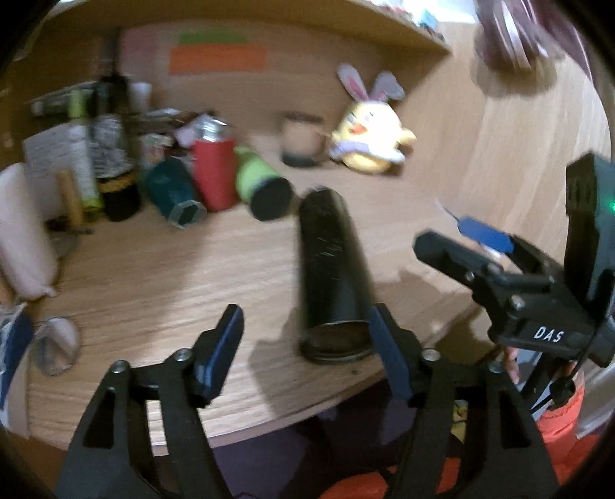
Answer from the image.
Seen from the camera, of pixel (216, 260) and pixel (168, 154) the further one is pixel (168, 154).
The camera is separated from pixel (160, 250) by 244 millimeters.
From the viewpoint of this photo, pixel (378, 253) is 297 millimeters away.
